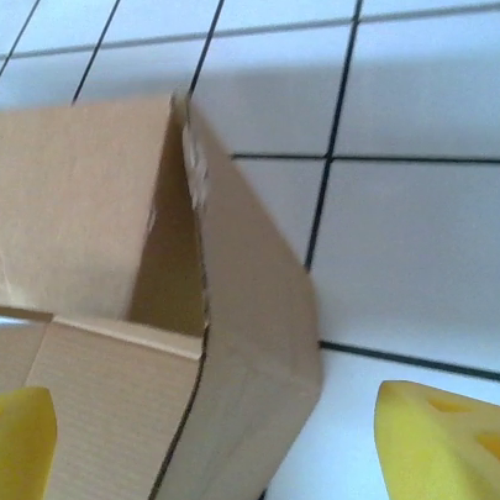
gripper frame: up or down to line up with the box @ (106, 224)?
Up

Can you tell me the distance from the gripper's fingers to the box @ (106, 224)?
About 1.8 inches

